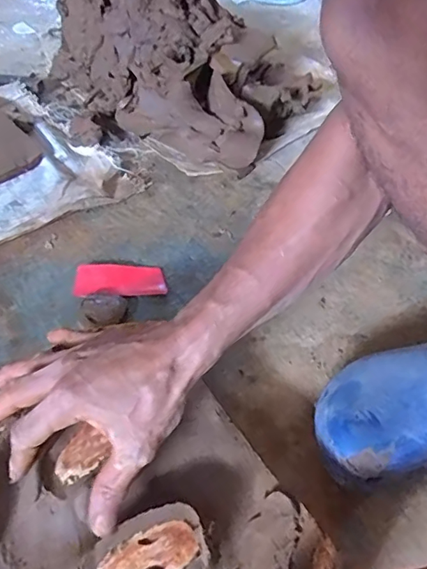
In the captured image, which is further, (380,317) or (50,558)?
(380,317)

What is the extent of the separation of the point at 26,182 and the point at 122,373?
0.473 metres

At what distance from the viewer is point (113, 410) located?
1.100ft

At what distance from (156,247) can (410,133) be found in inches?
18.12

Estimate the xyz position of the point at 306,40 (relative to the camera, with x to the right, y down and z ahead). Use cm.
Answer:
(20.7, -54.7, 106.6)

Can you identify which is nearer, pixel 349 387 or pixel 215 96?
pixel 349 387

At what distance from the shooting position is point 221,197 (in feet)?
2.307

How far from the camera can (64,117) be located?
2.739 feet

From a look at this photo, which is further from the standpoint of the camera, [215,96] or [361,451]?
[215,96]

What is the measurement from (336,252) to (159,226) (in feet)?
1.092

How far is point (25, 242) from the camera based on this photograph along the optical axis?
0.629 metres

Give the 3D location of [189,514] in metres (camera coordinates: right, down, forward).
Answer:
(-0.017, 0.162, 0.356)

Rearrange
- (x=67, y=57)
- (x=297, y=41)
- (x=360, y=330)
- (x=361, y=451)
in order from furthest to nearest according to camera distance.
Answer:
(x=297, y=41) > (x=67, y=57) > (x=360, y=330) > (x=361, y=451)

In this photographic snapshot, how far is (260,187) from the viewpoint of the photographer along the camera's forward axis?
0.722 m

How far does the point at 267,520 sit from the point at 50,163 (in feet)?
1.924

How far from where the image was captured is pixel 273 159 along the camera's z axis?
77.1 centimetres

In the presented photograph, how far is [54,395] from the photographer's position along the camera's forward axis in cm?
34.1

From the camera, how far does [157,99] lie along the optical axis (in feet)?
2.407

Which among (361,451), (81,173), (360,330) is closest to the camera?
(361,451)

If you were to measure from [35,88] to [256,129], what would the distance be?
0.437m

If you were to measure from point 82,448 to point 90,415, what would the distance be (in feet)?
0.203

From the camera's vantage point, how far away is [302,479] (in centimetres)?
42.8

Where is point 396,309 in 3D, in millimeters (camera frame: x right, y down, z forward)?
(209, 27, 564)
